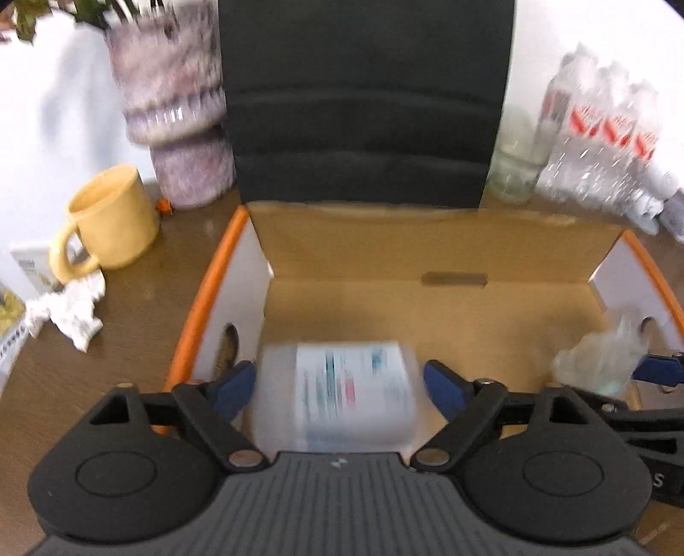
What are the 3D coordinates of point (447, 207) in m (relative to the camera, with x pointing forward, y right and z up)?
(0.313, 0.111, 0.083)

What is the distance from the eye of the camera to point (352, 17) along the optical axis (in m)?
0.191

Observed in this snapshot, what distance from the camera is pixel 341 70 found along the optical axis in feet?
0.743

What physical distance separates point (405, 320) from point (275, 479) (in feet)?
0.620

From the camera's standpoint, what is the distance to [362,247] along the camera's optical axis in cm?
23.2

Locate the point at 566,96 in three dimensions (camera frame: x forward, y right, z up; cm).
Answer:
(25.7, 26.7, 22.4)

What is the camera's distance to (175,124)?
25.9cm

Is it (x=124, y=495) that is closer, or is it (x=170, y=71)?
(x=124, y=495)

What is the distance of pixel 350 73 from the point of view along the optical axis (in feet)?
0.749

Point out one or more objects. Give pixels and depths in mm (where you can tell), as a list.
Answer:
- yellow mug [111,218]: 249 mm
- open cardboard box [427,316]: 233 mm
- white wrapped tissue pack [342,393]
- patterned vase [170,107]: 246 mm

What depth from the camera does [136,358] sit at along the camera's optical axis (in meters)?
0.211

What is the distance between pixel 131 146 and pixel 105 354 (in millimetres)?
364

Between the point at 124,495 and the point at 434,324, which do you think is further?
the point at 434,324

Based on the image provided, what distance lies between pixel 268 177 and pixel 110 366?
0.230 meters

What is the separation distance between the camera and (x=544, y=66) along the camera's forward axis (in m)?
0.266

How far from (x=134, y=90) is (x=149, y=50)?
0.046 metres

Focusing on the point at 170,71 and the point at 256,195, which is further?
the point at 256,195

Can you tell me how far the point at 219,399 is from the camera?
107 mm
